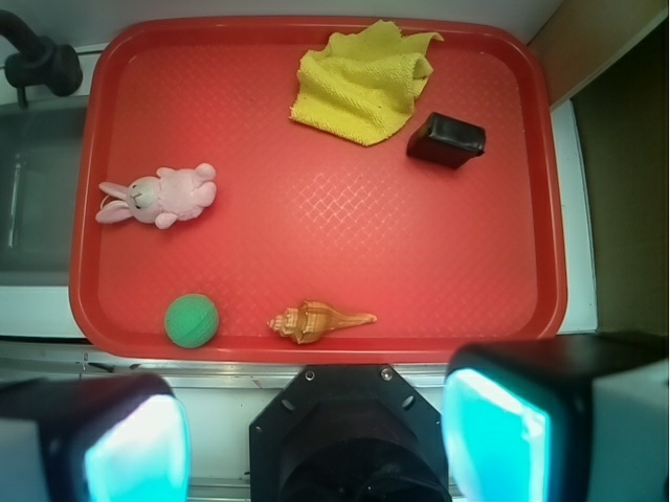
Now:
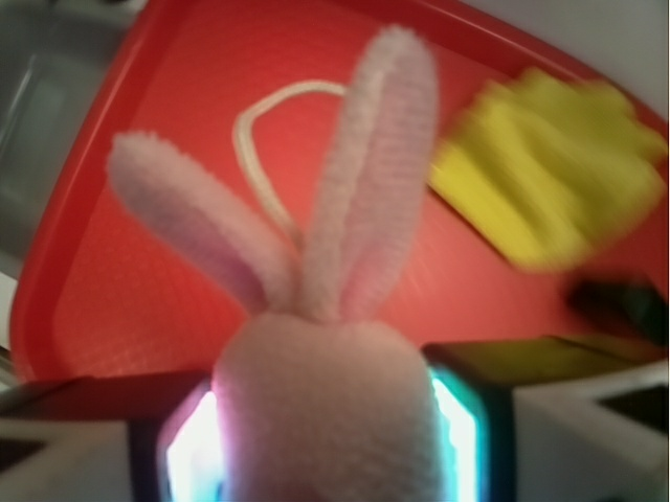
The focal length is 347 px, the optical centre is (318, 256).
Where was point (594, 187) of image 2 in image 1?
[390, 81]
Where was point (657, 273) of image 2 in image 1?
[466, 114]
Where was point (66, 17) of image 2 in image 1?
[40, 115]
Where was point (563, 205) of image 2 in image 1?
[378, 100]
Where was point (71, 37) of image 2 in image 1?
[48, 126]
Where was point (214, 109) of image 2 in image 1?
[155, 131]
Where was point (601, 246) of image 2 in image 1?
[418, 114]
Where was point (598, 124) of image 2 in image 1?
[379, 46]
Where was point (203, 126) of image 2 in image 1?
[152, 143]
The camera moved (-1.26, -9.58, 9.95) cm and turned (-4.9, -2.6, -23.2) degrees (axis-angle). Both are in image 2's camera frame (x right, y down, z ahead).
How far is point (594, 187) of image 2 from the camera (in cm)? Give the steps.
Match in image 1: (390, 81)
Lens distortion: too large to triangulate
Estimated depth ≈ 17.0 cm
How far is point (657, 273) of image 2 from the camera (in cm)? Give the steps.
Match in image 1: (466, 114)
Lens distortion: too large to triangulate
Estimated depth ≈ 18.5 cm
